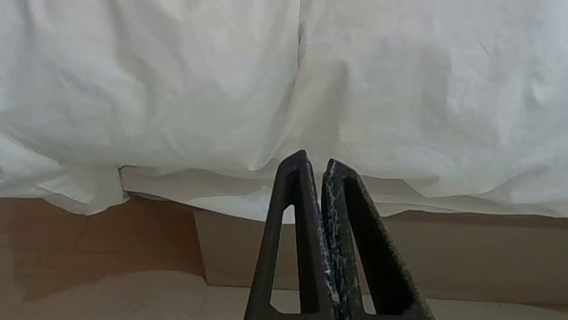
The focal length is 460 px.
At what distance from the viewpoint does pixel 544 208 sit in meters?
0.528

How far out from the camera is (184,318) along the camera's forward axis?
2.781 ft

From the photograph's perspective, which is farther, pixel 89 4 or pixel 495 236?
pixel 495 236

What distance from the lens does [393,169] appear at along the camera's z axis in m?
0.501

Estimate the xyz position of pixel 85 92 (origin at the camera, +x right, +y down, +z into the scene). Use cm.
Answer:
(-19.7, -6.7, 46.1)

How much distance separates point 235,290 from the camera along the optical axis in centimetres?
89.5

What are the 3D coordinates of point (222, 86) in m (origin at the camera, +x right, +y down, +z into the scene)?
(-0.064, -0.076, 0.485)

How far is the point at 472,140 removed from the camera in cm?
46.7

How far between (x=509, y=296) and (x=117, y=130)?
79.6 centimetres

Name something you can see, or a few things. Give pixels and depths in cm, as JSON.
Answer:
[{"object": "duvet", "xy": [398, 64], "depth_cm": 45.9}]

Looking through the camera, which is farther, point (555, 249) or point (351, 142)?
point (555, 249)

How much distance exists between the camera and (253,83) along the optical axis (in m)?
0.494

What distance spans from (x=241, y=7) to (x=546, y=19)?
11.92 inches

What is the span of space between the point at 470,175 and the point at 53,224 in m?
0.914

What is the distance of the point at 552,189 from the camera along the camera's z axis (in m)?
0.495

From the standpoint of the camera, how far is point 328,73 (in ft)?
1.547

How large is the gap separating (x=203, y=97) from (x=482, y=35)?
28.5cm

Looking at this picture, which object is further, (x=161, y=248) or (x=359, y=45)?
(x=161, y=248)
